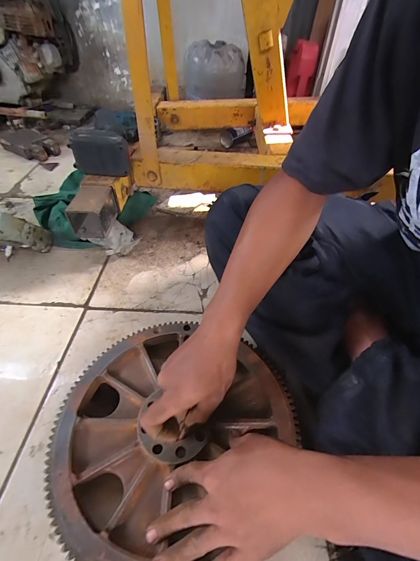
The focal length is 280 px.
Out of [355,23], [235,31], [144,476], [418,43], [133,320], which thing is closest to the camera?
[418,43]

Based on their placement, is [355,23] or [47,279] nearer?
[47,279]

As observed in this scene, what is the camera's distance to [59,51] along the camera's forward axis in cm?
104.3

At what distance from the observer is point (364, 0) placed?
82.6 cm

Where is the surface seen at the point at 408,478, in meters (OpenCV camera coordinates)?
(0.141, 0.141, 0.197)

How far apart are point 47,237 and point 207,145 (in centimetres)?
76.9

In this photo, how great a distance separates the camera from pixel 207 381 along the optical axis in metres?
0.307

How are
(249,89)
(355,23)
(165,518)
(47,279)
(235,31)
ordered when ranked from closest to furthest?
1. (165,518)
2. (47,279)
3. (355,23)
4. (235,31)
5. (249,89)

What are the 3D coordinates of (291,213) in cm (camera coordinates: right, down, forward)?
(10.4, -8.5, 35.4)

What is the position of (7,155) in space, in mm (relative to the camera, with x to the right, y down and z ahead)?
(-726, -449, 996)

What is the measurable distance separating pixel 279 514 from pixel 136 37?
69.8 cm

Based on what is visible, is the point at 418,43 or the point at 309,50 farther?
the point at 309,50

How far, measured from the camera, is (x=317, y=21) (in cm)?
106.8

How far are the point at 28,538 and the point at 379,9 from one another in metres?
0.619

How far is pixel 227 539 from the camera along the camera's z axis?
0.820ft

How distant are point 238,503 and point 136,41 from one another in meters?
0.691

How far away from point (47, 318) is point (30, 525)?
12.53 inches

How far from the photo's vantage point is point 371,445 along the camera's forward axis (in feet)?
0.935

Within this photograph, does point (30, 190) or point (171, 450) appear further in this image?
point (30, 190)

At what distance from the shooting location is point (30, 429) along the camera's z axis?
15.93 inches

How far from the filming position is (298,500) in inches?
8.51

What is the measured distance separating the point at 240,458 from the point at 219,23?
144.3 centimetres

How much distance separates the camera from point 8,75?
1.023m
